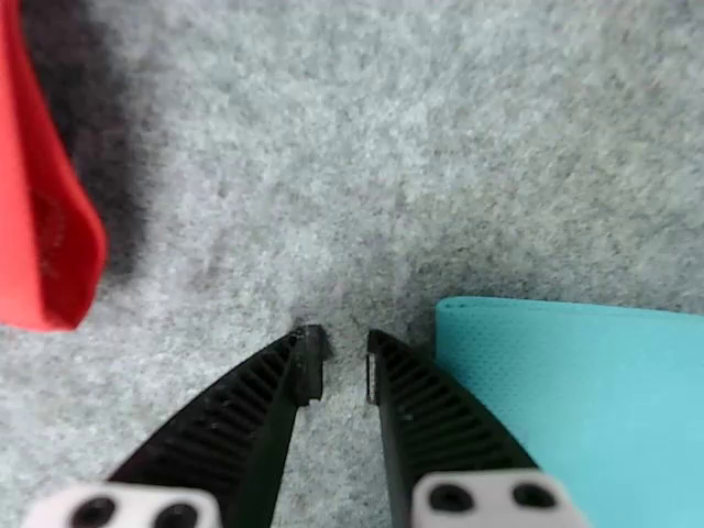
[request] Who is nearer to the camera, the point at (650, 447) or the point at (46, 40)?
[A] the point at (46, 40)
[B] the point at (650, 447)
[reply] [A]
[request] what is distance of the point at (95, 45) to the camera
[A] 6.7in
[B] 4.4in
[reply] [B]
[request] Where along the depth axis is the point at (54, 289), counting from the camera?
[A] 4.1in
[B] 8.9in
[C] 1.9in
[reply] [A]
